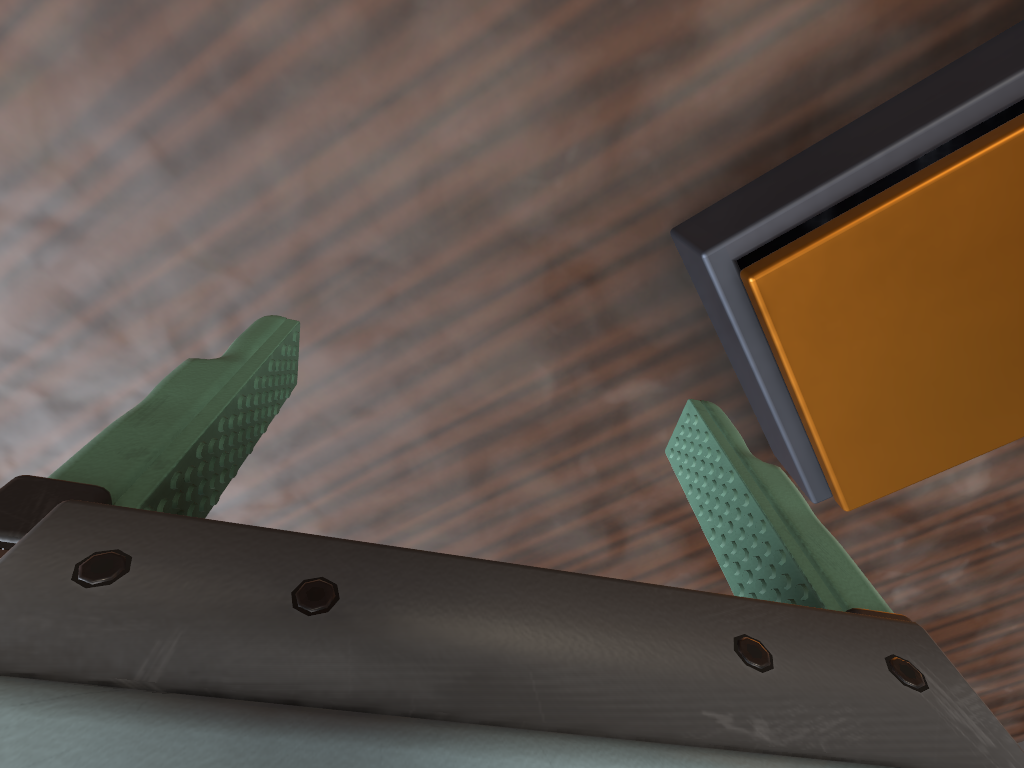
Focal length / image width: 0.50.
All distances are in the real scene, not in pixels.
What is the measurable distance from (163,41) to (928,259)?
255 mm

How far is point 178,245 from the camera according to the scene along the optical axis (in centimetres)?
20.5

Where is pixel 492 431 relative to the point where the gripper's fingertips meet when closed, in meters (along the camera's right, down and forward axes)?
(-0.005, 0.021, 0.098)

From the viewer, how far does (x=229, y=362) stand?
11.3cm

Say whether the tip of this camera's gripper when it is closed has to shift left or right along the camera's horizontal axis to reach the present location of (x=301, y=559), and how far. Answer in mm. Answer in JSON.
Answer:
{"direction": "left", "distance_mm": 19}

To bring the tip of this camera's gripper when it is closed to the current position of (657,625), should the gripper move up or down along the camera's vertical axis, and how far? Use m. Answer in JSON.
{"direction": "down", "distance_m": 0.027}

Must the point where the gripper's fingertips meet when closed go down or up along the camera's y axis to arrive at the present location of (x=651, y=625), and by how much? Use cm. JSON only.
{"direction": "down", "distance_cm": 2.7}

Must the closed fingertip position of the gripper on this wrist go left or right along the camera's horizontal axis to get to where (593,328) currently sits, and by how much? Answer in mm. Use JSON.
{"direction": "right", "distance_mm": 39}

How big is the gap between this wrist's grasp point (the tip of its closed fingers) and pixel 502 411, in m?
0.094

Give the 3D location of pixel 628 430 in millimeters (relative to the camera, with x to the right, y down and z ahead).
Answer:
(56, 22, 253)

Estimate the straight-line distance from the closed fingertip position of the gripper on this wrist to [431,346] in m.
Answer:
0.084

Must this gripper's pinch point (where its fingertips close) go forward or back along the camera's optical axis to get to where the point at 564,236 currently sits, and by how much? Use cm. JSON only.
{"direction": "forward", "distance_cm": 5.6}

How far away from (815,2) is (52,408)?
0.341 meters

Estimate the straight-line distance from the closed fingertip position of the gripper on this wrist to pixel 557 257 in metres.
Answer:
0.083

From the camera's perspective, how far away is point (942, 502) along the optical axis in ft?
0.923

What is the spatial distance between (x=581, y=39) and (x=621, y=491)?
197 millimetres

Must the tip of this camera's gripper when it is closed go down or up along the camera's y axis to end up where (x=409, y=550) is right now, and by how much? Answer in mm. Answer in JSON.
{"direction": "down", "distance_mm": 18}

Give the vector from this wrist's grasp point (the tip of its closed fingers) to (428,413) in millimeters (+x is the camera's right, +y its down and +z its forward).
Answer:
(-34, 12, 92)

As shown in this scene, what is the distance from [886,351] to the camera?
0.586 ft

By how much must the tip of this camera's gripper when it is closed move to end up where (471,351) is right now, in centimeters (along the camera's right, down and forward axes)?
(-1.3, -1.6, 7.8)
